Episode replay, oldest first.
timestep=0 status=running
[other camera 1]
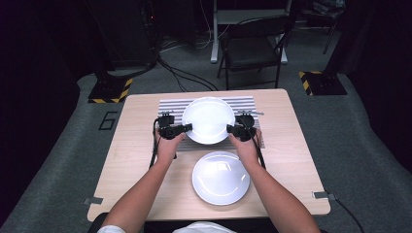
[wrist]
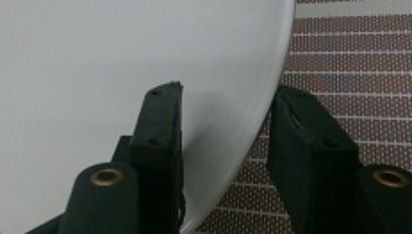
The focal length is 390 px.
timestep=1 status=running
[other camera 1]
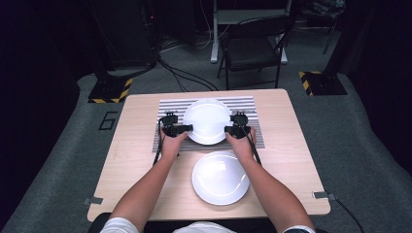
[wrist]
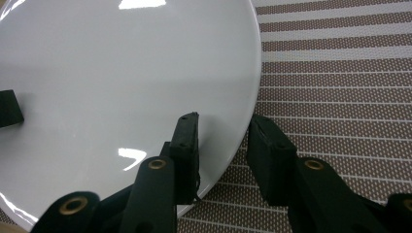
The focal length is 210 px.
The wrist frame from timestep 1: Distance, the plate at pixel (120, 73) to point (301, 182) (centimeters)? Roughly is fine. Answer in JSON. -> {"estimate_cm": 12}
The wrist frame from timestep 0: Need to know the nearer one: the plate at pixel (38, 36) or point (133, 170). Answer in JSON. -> {"estimate": "point (133, 170)"}
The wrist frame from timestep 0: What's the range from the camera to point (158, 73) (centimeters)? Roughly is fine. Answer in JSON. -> {"estimate_cm": 13}
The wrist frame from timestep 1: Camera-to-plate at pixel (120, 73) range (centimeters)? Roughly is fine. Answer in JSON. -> {"estimate_cm": 13}
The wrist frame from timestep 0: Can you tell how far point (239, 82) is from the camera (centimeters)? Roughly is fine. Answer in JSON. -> {"estimate_cm": 10}
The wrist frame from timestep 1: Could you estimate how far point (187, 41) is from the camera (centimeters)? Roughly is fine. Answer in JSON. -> {"estimate_cm": 11}
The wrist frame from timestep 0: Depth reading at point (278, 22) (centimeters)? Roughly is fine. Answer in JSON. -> {"estimate_cm": 10}
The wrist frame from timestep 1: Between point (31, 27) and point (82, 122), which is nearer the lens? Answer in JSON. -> {"estimate": "point (82, 122)"}
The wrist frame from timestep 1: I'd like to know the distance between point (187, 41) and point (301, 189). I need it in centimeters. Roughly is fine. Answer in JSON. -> {"estimate_cm": 9}
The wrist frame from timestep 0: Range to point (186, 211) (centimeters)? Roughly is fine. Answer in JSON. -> {"estimate_cm": 9}
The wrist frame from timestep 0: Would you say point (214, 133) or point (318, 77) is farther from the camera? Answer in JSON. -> {"estimate": "point (318, 77)"}
